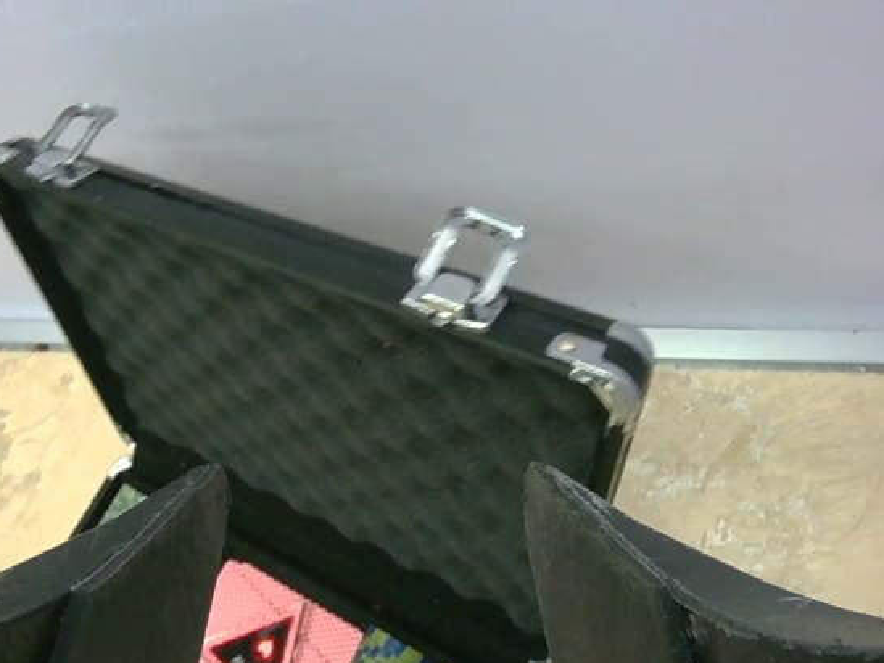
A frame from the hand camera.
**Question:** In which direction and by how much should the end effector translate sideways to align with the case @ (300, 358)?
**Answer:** left 2.9 centimeters

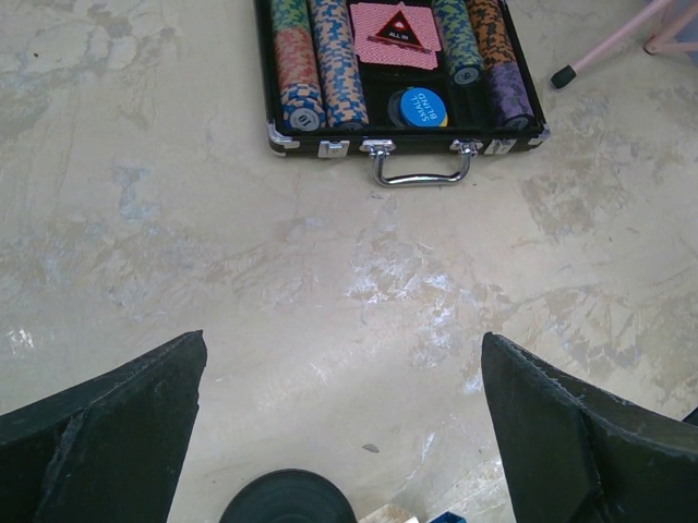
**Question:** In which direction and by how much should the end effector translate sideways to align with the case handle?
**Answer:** right 1.9 centimeters

